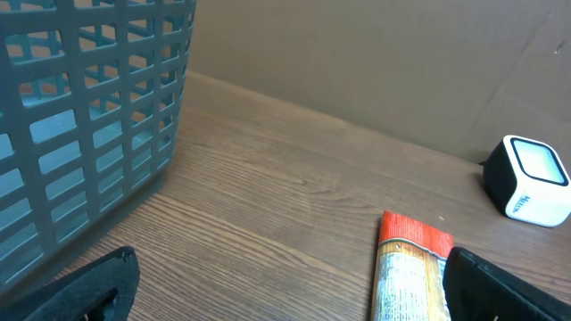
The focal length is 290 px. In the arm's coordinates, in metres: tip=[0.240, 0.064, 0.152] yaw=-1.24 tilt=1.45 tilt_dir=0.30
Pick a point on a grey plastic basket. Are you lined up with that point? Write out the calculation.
Grey plastic basket: pixel (94, 53)
Spot straight below the gripper: below the picture
Error right in the picture: about -0.119 m
Error up in the picture: about 0.115 m
Picture right, in the arm's axes = (cos(yaw), sin(yaw)) = (cos(-1.24), sin(-1.24)) = (0.325, -0.946)
Picture up, in the arm's axes = (-sin(yaw), cos(yaw)) = (0.946, 0.325)
Move = error right * picture right + error up * picture up = -0.119 * (0.325, -0.946) + 0.115 * (0.946, 0.325) = (0.070, 0.150) m
Target = tip + move = (0.240, 0.064) + (0.070, 0.150) = (0.310, 0.214) m
Distance to move = sqrt(0.070^2 + 0.150^2) = 0.166 m
Lined up (within 0.02 m)? 0.166 >= 0.02, so no
